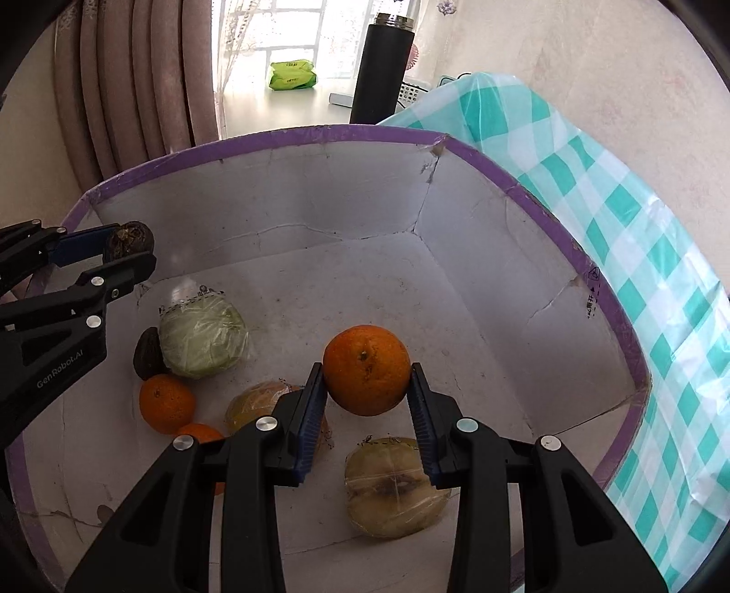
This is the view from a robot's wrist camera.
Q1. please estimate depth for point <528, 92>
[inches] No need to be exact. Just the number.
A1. 9

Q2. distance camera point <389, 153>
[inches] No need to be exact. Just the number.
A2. 8

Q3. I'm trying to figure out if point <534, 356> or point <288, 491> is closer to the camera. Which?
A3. point <288, 491>

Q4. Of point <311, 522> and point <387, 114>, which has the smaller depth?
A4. point <311, 522>

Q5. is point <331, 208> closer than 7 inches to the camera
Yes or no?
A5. No.

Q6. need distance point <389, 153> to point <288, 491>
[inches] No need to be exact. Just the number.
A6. 10

